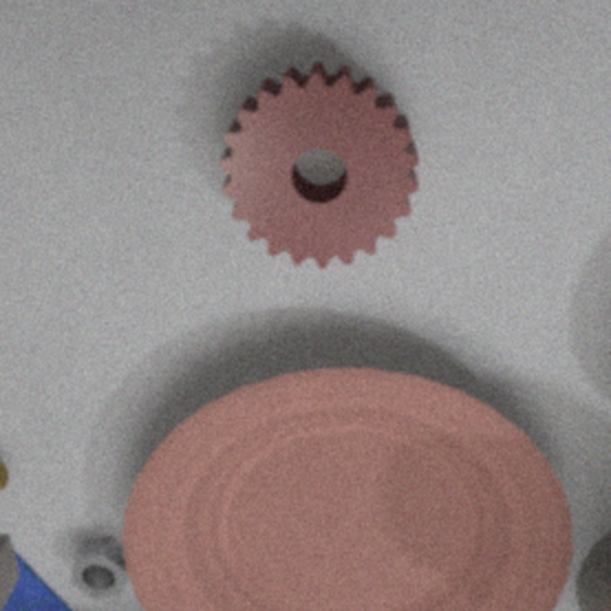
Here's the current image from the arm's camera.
<question>If I'm looking through this camera, how far away is the nut at <95, 574>? Reply in plain English.</question>
<answer>From where the picture was taken, the nut at <95, 574> is about 30.2 centimetres away.</answer>
<question>If I'm looking through this camera, how far away is the gear at <303, 201>? Reply in plain English.</question>
<answer>From where the picture was taken, the gear at <303, 201> is about 22.0 centimetres away.</answer>
<question>If I'm looking through this camera, how far away is the plate at <347, 539>? Reply in plain English.</question>
<answer>From where the picture was taken, the plate at <347, 539> is about 28.8 centimetres away.</answer>
<question>If I'm looking through this camera, how far away is the spot at <351, 140>? Reply in plain English.</question>
<answer>From where the picture was taken, the spot at <351, 140> is about 21.1 centimetres away.</answer>
<question>If I'm looking through this camera, how far away is the spot at <572, 281>? Reply in plain English.</question>
<answer>From where the picture was taken, the spot at <572, 281> is about 24.4 centimetres away.</answer>
